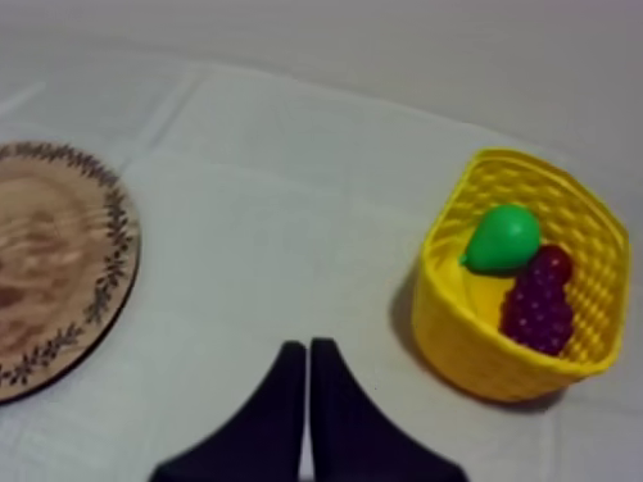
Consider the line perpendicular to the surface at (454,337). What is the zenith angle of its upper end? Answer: 82°.
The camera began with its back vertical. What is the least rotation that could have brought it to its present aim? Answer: 51°.
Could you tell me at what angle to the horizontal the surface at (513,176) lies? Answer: 85°.
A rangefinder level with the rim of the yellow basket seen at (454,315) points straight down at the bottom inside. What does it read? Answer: 10.2 centimeters.
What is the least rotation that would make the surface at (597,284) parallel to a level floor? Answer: 69°.
